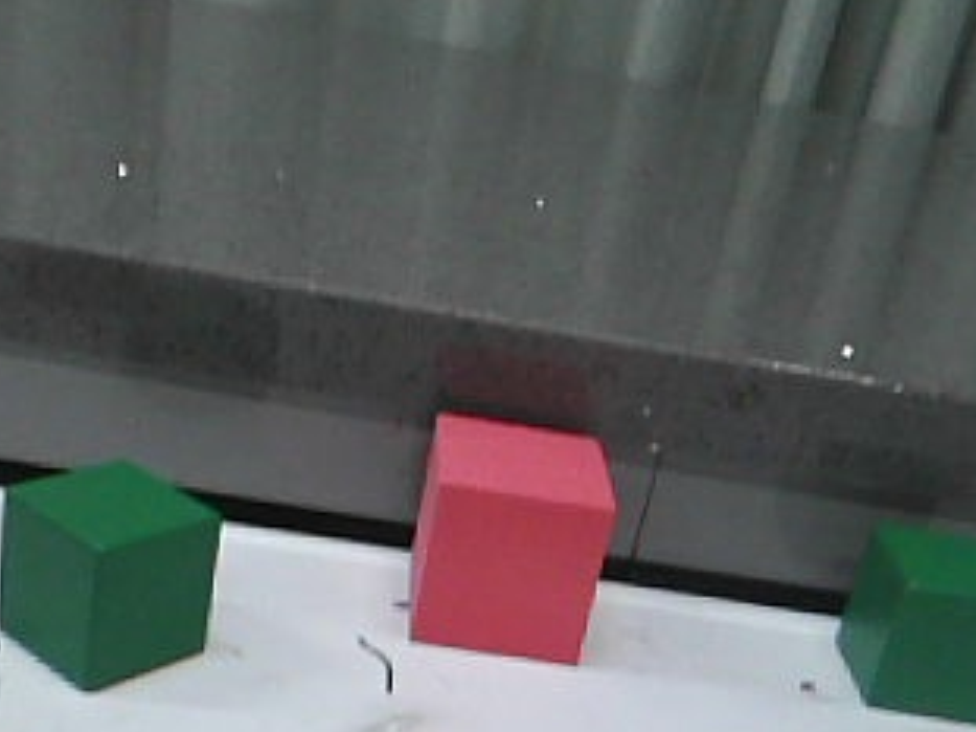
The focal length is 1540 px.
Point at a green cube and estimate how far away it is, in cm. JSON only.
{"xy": [105, 554], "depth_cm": 44.3}
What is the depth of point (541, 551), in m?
0.506
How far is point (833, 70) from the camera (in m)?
1.147
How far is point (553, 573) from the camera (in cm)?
51.0
